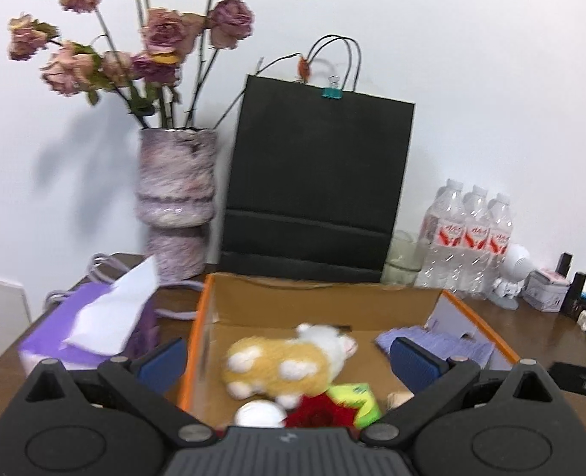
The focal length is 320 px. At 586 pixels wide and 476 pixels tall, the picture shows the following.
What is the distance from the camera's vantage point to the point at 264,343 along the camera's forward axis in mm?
281

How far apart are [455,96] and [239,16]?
0.418 metres

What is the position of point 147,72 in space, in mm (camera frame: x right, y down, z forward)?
(-172, -202, 316)

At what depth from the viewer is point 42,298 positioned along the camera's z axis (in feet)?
2.044

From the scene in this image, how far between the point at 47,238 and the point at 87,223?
0.137m

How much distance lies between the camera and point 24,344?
194mm

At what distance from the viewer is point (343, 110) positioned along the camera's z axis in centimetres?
43.2

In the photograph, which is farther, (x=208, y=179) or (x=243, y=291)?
(x=208, y=179)

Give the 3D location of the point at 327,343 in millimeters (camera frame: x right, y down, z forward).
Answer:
(34, 103, 302)

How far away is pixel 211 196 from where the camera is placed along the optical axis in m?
0.484

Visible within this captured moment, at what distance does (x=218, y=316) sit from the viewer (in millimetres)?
389

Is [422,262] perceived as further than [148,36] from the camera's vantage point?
Yes

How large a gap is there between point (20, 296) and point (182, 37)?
0.789m

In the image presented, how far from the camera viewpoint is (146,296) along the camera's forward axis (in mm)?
259

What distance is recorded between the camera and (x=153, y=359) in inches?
4.12

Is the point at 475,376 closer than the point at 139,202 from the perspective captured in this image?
Yes

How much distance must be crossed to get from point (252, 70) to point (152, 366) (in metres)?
0.520
